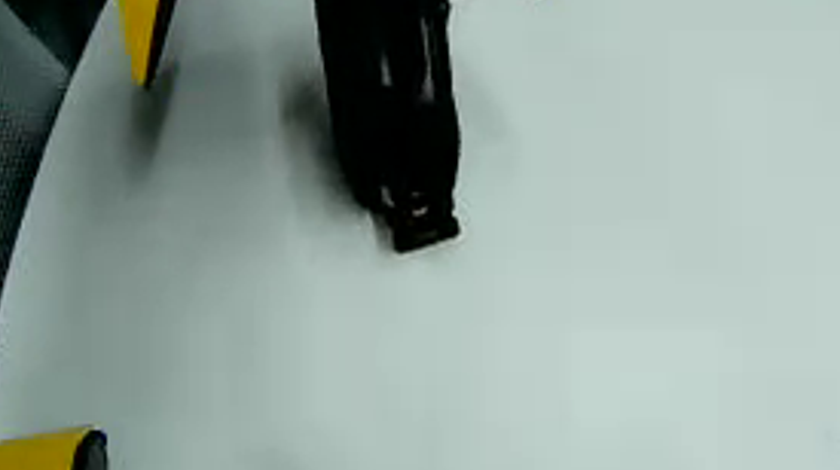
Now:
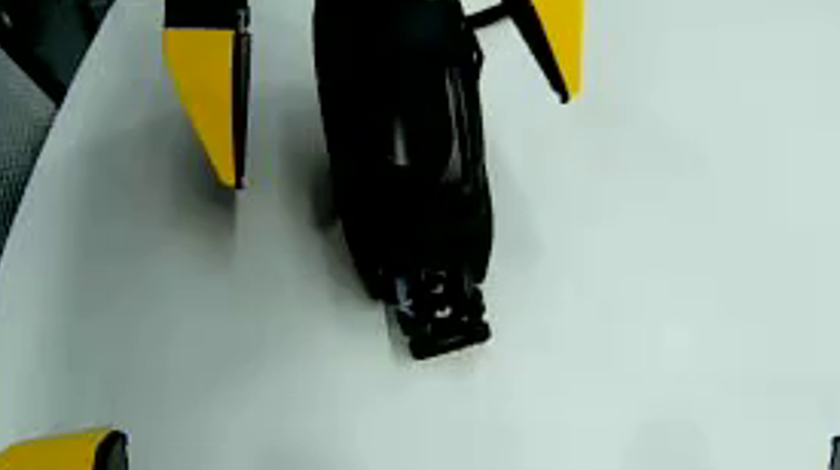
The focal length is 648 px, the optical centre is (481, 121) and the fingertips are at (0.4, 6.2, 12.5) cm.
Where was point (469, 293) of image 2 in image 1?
[442, 194]
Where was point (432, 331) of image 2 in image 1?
[410, 224]
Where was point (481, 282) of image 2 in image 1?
[452, 187]
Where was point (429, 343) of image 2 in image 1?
[407, 235]
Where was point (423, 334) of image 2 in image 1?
[402, 226]
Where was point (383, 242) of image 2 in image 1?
[372, 152]
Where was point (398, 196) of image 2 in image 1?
[387, 109]
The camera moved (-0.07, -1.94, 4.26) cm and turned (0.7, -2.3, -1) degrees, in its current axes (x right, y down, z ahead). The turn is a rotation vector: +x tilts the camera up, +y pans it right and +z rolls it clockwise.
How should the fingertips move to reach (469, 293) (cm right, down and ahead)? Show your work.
In image 1: (442, 194)
Lens distortion: small
With the camera's turn undone = (442, 194) rotated by (-0.7, 2.3, 1) degrees = (467, 201)
Disparity in y = 201 − 293 = -92 px
Pixels from centre = 201 − 121 = 80 px
Depth = (focal length × move down − pixels from centre × move ahead) ÷ disparity = (648 × (-1.94) − 80 × 4.26) ÷ (-92) = (-1257.12 − 340.8) ÷ (-92) = -1597.92 ÷ (-92) = 17.4 cm
Right of the camera = (x − centre x) × depth ÷ focal length = (469 − 481) × 17.4 ÷ 648 = -0.3 cm
Down from the camera = (y − centre y) × depth ÷ focal length = (293 − 121) × 17.4 ÷ 648 = 4.6 cm
Offset = (right, down, depth) − fingertips = (-0.3, 4.6, 17.4) − (0.4, 6.2, 12.5) = (-0.7, -1.6, 4.9) cm
Would the fingertips close on that exact spot? no
